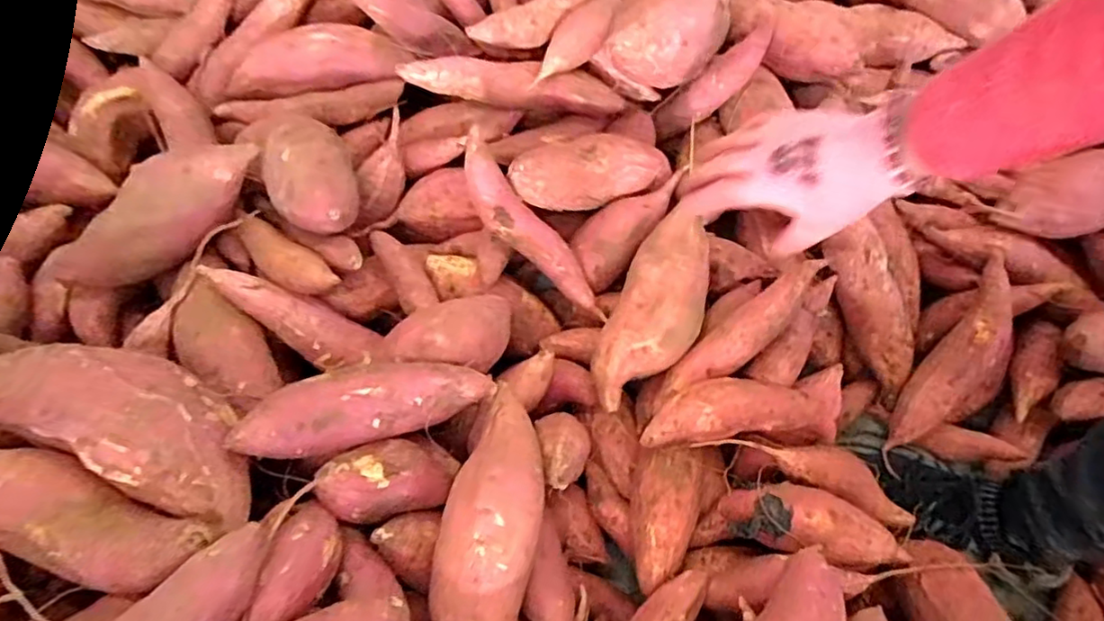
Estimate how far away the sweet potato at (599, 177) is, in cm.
55.1
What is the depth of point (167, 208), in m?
0.44
